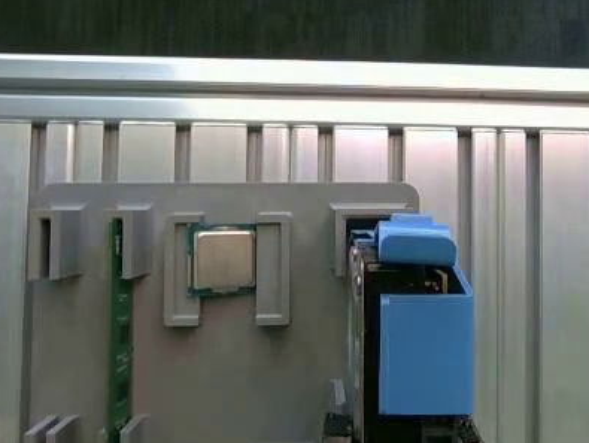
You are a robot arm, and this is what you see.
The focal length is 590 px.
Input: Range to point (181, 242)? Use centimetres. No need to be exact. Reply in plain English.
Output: 32 centimetres, roughly.
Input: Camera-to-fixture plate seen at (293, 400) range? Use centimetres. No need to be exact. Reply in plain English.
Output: I'd say 32 centimetres.
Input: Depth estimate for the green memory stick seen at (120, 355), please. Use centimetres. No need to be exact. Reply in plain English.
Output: Somewhere near 31 centimetres.
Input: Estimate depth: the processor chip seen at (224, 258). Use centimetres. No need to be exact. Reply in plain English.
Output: 31 centimetres, roughly.
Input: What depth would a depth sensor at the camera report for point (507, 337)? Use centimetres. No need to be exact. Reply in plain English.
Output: 33 centimetres, roughly.
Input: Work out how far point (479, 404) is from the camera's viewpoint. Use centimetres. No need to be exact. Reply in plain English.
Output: It's about 33 centimetres away.
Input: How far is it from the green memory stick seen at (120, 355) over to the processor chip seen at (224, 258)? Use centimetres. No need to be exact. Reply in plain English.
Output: The distance is about 7 centimetres.
